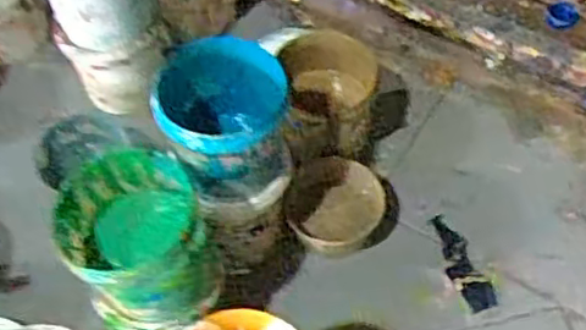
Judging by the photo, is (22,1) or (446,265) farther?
(22,1)

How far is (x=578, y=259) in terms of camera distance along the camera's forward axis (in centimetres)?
92.8

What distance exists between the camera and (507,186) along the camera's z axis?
3.247 feet

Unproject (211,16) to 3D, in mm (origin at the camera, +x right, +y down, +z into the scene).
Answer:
(-110, -201, 1104)

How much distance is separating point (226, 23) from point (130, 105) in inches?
7.18

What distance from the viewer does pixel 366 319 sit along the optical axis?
0.878 metres

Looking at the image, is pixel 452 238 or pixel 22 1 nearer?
pixel 452 238

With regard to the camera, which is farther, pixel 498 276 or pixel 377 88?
pixel 377 88

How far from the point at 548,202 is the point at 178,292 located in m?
0.478

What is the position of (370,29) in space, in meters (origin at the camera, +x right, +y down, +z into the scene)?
(0.110, -0.191, 1.150)

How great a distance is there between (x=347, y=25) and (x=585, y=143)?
36.7 centimetres

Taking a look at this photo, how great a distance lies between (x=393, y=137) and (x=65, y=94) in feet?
1.439

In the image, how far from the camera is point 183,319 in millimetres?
774

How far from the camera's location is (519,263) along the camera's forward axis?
921 millimetres

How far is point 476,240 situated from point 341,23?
0.399 m

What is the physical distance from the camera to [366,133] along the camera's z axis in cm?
98.4

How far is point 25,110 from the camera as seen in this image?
1064 millimetres

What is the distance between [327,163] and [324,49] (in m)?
0.152

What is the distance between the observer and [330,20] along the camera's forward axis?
3.800ft

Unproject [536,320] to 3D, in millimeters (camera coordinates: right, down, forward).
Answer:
(266, 170, 885)

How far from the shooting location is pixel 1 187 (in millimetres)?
1015
